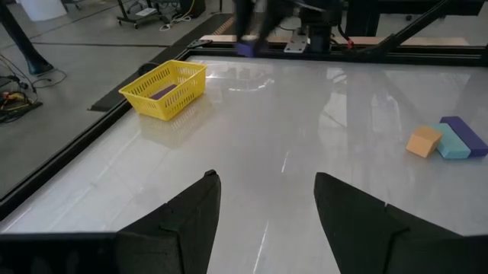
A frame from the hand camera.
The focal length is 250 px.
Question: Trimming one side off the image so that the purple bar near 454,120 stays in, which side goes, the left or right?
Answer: left

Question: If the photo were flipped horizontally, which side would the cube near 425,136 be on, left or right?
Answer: left

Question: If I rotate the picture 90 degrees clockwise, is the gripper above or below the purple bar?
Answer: above

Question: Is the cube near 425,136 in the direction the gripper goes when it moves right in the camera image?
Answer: yes

